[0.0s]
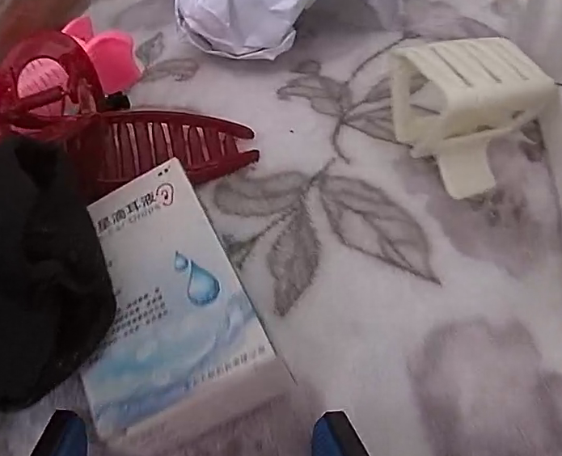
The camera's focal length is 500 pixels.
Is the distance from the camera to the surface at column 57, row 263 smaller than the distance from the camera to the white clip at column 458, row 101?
Yep
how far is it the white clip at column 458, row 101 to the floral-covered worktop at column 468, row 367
8 cm
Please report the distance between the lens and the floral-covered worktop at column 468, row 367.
14 cm
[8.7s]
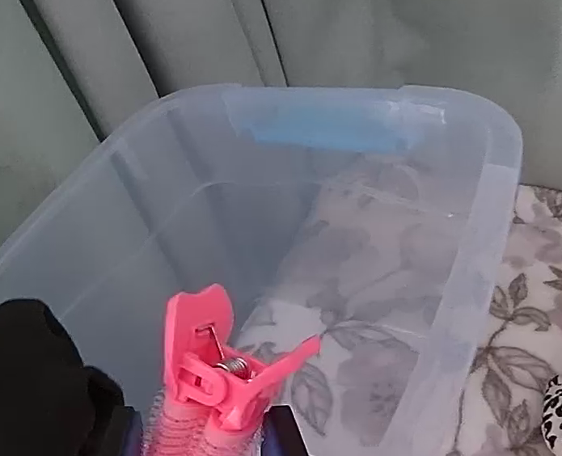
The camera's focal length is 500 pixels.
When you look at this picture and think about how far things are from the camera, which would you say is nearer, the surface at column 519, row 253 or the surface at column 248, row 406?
The surface at column 248, row 406
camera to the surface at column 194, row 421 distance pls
11 cm
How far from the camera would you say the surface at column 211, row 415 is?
11 cm
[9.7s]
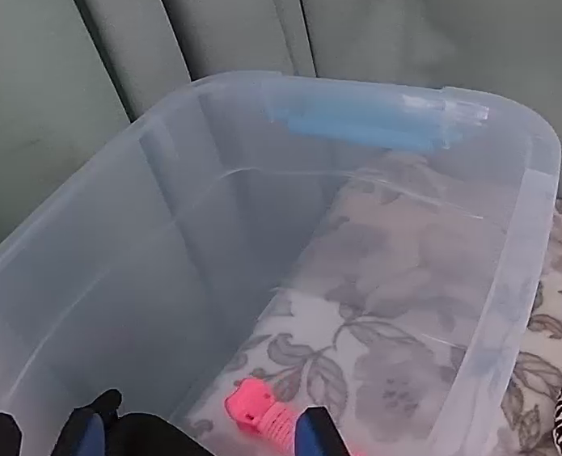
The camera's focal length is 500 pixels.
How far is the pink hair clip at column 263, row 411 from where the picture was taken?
27 cm
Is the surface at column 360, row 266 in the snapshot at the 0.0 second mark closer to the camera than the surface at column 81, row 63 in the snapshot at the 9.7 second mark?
Yep
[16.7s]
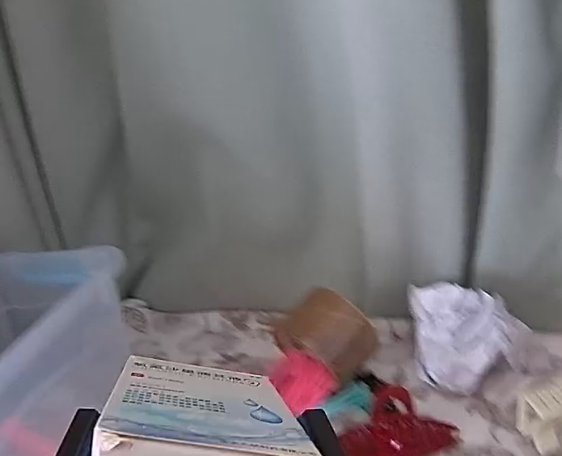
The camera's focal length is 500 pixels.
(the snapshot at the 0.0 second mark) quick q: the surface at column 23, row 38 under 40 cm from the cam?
Yep
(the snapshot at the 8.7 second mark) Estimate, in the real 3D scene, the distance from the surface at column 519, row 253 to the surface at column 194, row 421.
30 cm
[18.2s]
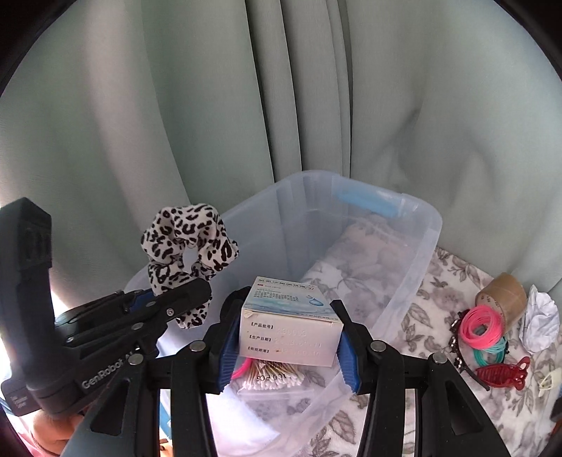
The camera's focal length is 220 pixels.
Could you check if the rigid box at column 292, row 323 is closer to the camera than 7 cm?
Nope
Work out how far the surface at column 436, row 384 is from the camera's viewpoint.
5 cm
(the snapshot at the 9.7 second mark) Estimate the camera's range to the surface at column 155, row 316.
27 cm
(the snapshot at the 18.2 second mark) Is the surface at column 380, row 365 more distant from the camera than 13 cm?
Nope
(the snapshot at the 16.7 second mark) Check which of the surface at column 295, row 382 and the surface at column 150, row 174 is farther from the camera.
The surface at column 150, row 174
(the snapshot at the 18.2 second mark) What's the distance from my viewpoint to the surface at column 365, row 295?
36 cm
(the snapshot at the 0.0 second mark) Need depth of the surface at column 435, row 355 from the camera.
14 cm
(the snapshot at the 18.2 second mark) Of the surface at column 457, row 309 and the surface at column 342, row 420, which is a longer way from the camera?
The surface at column 457, row 309
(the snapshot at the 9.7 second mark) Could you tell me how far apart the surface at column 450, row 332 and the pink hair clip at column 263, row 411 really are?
13 cm
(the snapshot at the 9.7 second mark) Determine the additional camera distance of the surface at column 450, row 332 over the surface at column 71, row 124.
5 cm
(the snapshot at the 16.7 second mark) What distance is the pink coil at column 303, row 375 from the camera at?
41 cm
